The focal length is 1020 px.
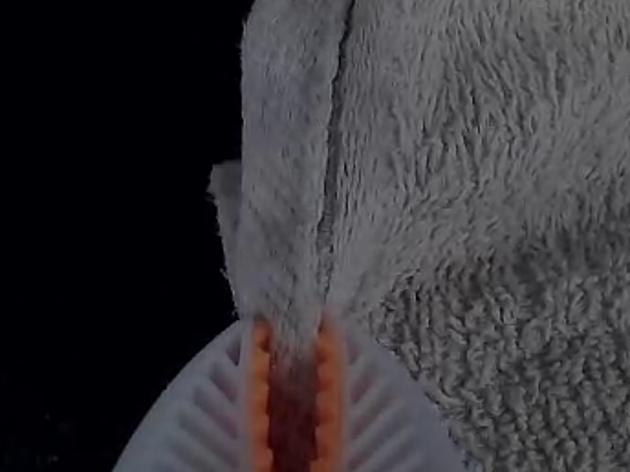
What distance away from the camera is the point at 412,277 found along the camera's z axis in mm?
152

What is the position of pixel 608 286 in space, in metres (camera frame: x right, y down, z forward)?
(0.048, 0.009, 0.158)

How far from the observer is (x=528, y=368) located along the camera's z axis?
154 mm

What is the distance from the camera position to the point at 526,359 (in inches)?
6.07

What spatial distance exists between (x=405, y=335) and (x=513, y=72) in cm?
4.6

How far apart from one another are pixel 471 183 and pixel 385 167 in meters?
0.01

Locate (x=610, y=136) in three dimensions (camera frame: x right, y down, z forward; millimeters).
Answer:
(49, -16, 161)

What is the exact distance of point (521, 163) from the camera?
157mm

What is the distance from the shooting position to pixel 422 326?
152 mm

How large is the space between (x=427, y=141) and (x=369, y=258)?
2.1cm

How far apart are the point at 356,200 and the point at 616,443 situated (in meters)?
0.06

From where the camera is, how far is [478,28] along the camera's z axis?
159 mm

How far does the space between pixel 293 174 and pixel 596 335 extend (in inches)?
2.18

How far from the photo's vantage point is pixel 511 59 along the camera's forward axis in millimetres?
158

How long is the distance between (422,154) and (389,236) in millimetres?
14

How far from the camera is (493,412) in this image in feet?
0.50

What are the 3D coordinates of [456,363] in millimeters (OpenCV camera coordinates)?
(22, 20, 152)

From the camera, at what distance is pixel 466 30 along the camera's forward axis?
0.518ft
